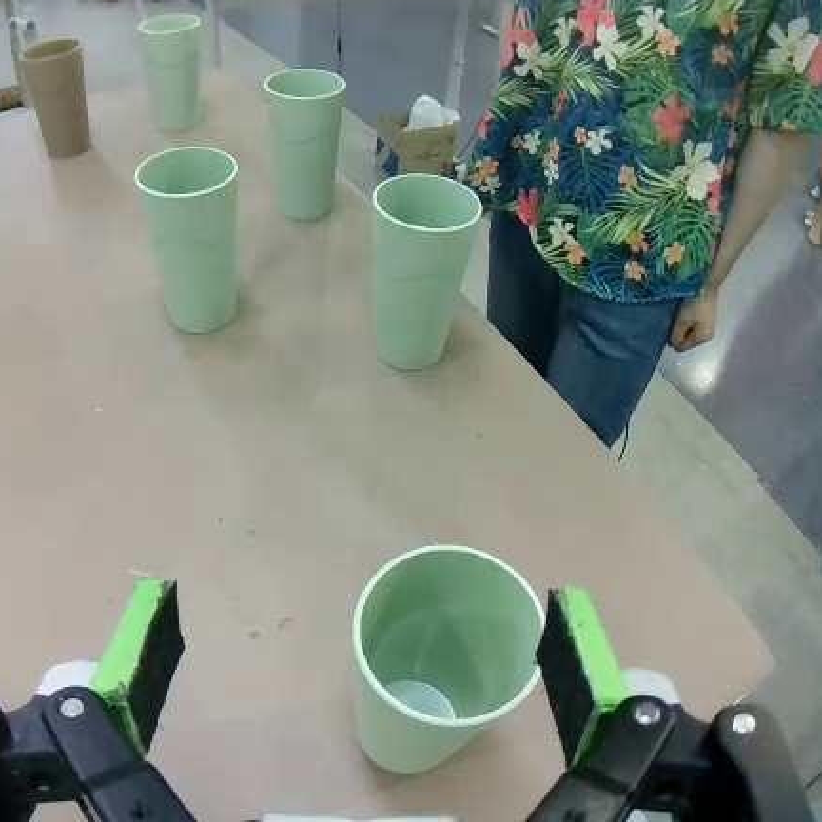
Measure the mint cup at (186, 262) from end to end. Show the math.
Actual size ~ 17.6 cm
Opposite edges: (186, 147), (186, 332)
Size in pixels = 332 - 147 = 185 px
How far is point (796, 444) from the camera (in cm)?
175.1
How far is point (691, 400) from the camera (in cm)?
186.7
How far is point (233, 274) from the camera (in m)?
0.63
